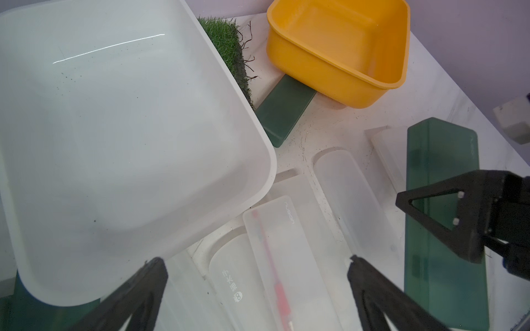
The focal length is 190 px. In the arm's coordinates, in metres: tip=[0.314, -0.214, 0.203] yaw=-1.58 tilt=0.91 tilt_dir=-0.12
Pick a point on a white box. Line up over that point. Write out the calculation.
White box: at (115, 128)
Going straight down, the gripper lands at: (242, 260)
Error right in the image ≈ -0.196 m
Error up in the image ≈ 0.164 m
Image right, in the arm's axes = (cos(yaw), sin(yaw)) = (cos(-1.58), sin(-1.58)) = (-0.009, -1.000)
Image up, in the arm's axes = (-sin(yaw), cos(yaw)) = (1.000, -0.009)
Move = error right · image right + error up · image up = -0.196 · (-0.009, -1.000) + 0.164 · (1.000, -0.009) = (0.166, 0.195) m
New position = tip + move = (0.314, -0.214) + (0.166, 0.195) = (0.480, -0.019) m
Distance to move = √(0.166² + 0.195²) = 0.256 m
Already lined up (within 0.02 m)? 0.256 ≥ 0.02, so no
